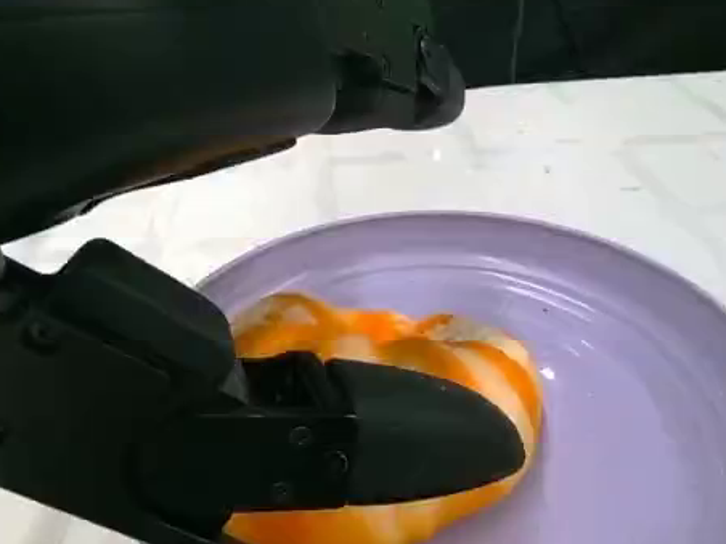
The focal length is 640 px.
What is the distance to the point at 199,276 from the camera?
28.9 cm

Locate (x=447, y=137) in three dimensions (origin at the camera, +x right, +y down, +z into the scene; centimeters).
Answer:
(5.5, -8.9, 42.0)

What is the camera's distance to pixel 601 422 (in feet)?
0.673

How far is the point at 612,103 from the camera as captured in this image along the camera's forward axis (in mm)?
462

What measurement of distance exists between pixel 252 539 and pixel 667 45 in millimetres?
685

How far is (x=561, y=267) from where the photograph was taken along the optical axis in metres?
0.253

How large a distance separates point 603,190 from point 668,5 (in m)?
0.406

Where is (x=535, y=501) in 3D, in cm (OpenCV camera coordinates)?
(5.0, 6.7, 18.3)

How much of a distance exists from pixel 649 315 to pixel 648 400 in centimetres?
3.5

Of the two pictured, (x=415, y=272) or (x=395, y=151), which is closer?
(x=415, y=272)

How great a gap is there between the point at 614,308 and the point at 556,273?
26mm

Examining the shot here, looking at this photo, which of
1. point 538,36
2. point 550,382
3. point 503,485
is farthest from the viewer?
point 538,36

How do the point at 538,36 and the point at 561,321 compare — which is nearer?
the point at 561,321

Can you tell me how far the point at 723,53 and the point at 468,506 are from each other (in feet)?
2.223

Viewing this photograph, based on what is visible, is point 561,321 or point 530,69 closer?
point 561,321

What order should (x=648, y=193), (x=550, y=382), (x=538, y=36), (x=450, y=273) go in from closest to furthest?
(x=550, y=382)
(x=450, y=273)
(x=648, y=193)
(x=538, y=36)

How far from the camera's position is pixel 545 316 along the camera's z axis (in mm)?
244

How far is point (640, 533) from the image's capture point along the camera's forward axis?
0.171 m

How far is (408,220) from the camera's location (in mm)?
266

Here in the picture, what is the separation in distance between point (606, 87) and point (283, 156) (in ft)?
0.866

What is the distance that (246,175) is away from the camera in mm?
377

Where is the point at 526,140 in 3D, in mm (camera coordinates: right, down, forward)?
(104, -85, 411)

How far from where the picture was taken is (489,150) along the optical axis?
1.314 feet
